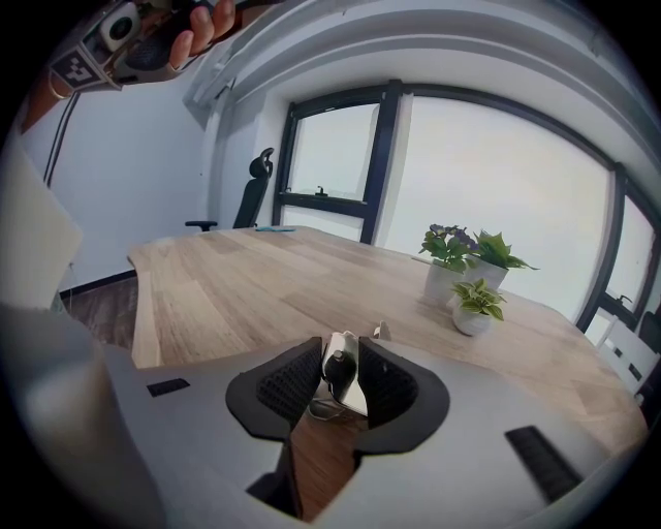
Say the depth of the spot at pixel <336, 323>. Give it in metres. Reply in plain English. I'd say 0.184 m.
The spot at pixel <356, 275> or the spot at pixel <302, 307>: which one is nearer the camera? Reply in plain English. The spot at pixel <302, 307> is closest.
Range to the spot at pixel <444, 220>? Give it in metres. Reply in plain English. Roughly 0.794 m from the viewpoint.
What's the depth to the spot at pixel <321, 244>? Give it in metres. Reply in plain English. 0.547 m, roughly.
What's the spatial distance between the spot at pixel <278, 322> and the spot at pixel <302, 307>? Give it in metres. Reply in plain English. ~0.043 m
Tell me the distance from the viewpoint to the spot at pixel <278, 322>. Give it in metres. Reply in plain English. About 0.168 m.
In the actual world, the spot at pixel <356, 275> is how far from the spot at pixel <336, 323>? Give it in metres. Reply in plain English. About 0.166 m apart.
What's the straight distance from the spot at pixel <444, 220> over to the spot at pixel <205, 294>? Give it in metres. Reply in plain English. My estimate is 1.074 m.
